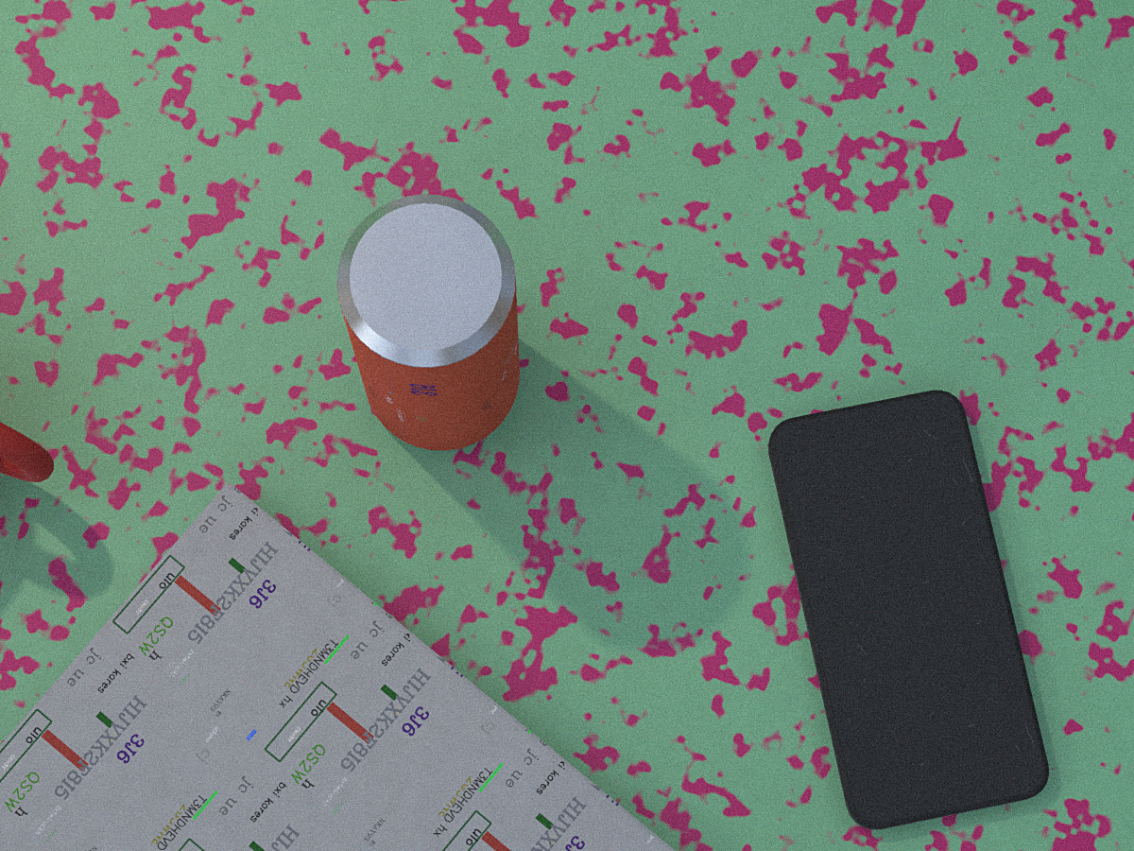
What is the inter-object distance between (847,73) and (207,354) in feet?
0.80

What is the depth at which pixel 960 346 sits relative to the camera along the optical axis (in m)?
0.95

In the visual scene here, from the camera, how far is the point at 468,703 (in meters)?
0.91

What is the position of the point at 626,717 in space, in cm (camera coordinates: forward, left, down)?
(92.6, -2.0, 9.7)

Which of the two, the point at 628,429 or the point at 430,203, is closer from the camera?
the point at 430,203

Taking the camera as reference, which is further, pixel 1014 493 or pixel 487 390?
pixel 1014 493

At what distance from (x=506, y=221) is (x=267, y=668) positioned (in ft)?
0.58

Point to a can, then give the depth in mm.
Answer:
(432, 320), 815 mm

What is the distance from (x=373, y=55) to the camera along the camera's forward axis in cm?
97.3

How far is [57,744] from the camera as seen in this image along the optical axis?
90.3 centimetres

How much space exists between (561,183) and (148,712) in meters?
0.23

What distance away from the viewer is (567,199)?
3.158 feet

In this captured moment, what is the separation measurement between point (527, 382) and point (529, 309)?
0.084 ft

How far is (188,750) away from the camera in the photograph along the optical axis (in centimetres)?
90.3

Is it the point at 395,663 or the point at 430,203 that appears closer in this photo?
the point at 430,203

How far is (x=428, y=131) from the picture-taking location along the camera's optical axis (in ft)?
3.17

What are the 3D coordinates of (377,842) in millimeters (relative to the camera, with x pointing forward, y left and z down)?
(897, 61, 135)

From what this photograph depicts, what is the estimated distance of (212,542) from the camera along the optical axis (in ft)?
3.01
